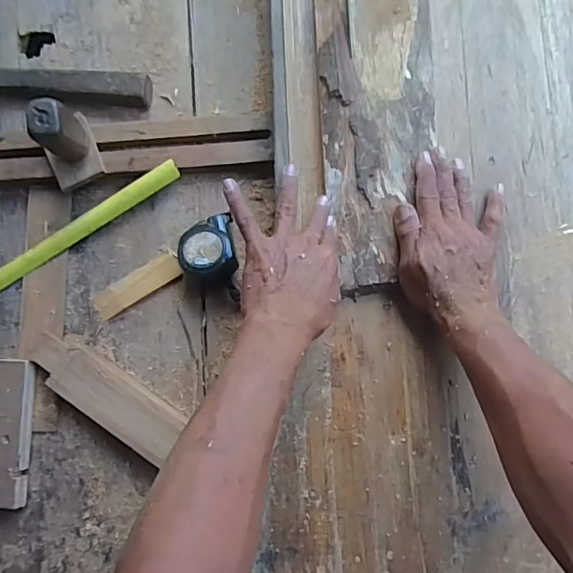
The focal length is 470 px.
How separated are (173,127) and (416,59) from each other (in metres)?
0.26

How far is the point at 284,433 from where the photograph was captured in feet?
1.56

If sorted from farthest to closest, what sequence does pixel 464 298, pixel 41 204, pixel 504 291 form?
pixel 41 204, pixel 504 291, pixel 464 298

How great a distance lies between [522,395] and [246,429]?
0.689 feet

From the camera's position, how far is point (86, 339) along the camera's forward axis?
50.6cm

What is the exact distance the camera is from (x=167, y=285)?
511mm

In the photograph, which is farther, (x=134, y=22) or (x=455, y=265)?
(x=134, y=22)

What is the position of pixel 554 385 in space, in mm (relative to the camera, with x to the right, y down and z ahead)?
(201, 75, 345)

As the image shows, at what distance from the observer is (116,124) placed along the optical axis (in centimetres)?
53.9

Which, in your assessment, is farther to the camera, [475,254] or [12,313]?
[12,313]

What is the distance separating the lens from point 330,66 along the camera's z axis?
507mm

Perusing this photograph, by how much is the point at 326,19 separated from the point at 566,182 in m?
0.30

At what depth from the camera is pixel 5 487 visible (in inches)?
18.53

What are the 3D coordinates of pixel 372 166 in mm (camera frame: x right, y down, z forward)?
(86, -119, 484)

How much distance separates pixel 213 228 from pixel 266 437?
247 mm

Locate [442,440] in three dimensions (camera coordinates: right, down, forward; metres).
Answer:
(0.158, 0.157, 0.462)

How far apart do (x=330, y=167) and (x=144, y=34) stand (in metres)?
0.28

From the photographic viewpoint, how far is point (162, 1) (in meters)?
0.57

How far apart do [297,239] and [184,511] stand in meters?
0.24

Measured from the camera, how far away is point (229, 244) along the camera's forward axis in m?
0.48

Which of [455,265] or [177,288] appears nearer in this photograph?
[455,265]

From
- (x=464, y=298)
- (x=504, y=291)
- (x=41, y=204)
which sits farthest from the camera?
(x=41, y=204)

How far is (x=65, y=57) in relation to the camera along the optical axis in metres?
0.57
